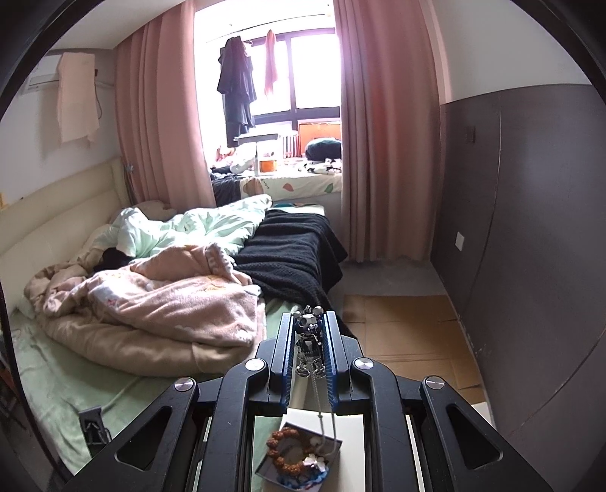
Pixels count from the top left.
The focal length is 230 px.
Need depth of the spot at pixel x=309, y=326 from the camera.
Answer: Somewhere near 11.1 cm.
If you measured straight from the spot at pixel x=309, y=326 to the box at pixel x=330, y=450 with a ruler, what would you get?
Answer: Close to 33.8 cm.
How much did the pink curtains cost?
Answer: Can't tell from the photo.
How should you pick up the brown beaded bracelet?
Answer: Gently, without straining its string.
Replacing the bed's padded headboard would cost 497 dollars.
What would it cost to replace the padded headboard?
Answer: Replacing it would cost 497 dollars.
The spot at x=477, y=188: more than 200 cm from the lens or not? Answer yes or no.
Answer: no
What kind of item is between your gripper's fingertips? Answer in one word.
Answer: Jewelry
